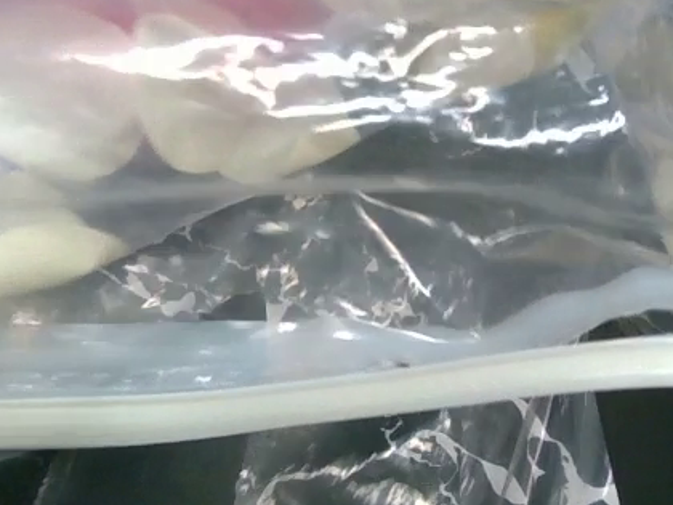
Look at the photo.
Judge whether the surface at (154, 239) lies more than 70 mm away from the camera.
Yes.
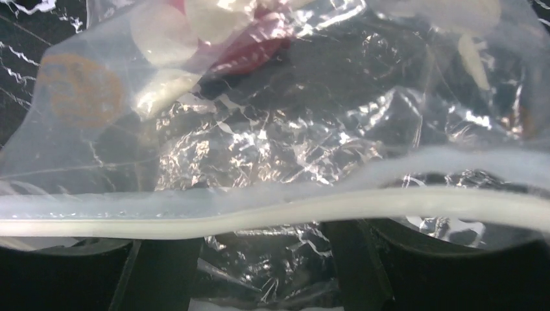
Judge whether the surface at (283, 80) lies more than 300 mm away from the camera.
No.
